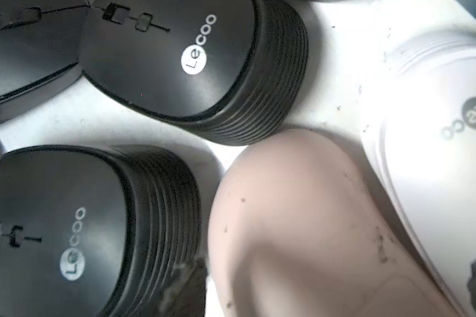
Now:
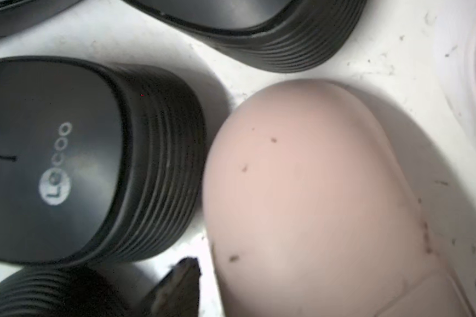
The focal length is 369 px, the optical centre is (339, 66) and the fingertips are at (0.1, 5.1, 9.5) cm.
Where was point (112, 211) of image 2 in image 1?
[119, 284]
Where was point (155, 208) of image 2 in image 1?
[156, 279]
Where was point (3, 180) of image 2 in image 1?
[31, 258]
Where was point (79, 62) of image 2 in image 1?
[89, 151]
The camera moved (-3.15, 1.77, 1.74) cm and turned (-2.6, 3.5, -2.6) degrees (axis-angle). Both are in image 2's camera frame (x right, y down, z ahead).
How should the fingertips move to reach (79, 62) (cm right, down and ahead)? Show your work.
Match in image 1: (89, 151)
Lens distortion: small, but non-square pixels can throw off triangulation
Estimated depth ≈ 11.2 cm
Right of the camera = (x − centre x) × depth ÷ focal length = (79 − 339) × 11.2 ÷ 369 = -7.9 cm
Down from the camera = (y − centre y) × depth ÷ focal length = (62 − 66) × 11.2 ÷ 369 = -0.1 cm
From the fingertips = (right, down, depth) − fingertips = (-7.9, -0.1, 11.2) − (0.1, 5.1, 9.5) = (-8.0, -5.2, 1.7) cm
Between the fingers? no
